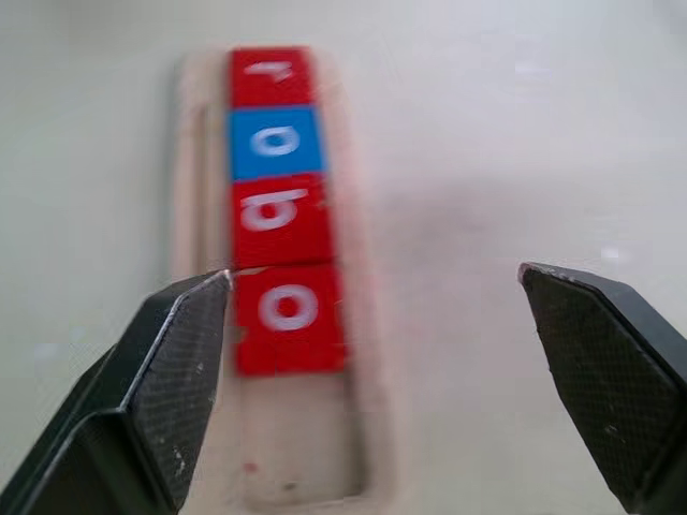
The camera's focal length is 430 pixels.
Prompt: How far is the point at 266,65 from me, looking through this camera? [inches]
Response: roughly 6.6 inches

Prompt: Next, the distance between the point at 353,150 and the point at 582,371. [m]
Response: roughly 0.119 metres

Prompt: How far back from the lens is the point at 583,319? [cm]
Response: roughly 7.6 centimetres

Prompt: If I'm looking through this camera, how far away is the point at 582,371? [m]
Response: roughly 0.077 metres

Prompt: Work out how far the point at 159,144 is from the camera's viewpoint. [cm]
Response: roughly 16.6 centimetres

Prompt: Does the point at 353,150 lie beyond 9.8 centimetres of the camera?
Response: yes

